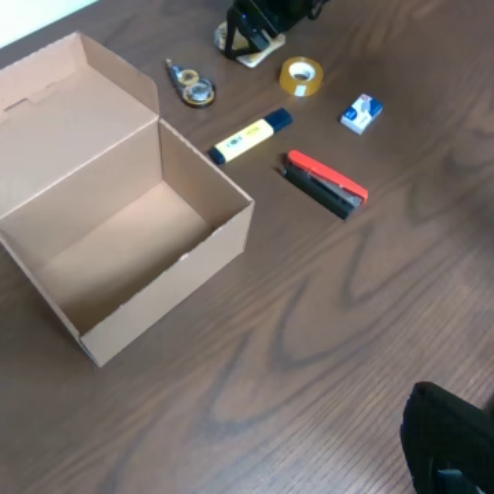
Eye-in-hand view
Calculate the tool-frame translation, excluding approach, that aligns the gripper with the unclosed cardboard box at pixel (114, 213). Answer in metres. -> The gripper should go 0.092 metres left and 0.115 metres down.
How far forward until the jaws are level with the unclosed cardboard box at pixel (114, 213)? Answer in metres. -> It's 0.398 metres.
